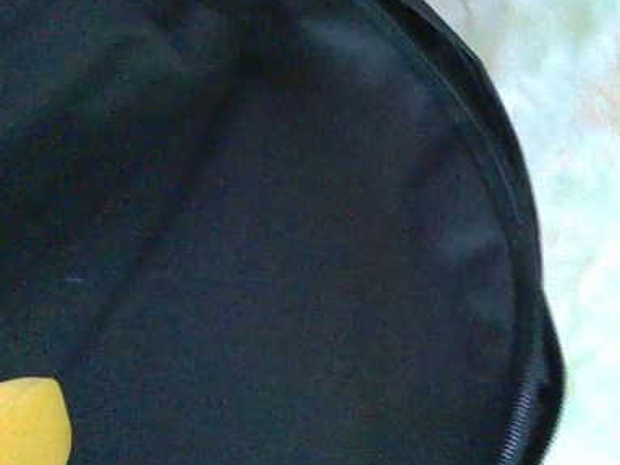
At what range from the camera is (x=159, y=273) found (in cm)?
22.4

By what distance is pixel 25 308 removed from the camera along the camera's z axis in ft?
0.691

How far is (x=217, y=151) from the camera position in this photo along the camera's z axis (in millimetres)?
233

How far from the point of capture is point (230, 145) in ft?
0.770

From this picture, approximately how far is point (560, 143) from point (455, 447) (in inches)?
6.89

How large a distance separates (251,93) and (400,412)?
0.415ft

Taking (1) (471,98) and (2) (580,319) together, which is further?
(2) (580,319)

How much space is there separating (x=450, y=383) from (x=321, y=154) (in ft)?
0.313

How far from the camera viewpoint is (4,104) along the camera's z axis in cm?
18.8

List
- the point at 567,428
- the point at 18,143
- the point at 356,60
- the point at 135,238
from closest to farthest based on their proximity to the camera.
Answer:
the point at 18,143 → the point at 135,238 → the point at 356,60 → the point at 567,428

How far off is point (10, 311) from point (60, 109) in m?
0.064

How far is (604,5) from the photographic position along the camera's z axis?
1.125 ft

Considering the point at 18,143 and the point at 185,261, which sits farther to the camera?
the point at 185,261

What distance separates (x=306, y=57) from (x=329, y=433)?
0.454 ft

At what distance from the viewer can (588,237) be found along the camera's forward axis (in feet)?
1.022

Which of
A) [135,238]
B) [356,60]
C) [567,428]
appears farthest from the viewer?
[567,428]

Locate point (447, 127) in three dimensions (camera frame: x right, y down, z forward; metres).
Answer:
(0.055, -0.042, 0.246)

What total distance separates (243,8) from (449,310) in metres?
0.137

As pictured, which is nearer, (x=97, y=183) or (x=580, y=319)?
(x=97, y=183)

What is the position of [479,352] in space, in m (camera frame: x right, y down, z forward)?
(0.061, 0.043, 0.226)

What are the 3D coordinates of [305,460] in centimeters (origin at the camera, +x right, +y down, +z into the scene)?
(-0.1, 7.5, 21.8)

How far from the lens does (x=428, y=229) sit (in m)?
0.239

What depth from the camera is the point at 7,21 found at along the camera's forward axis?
18.7 centimetres
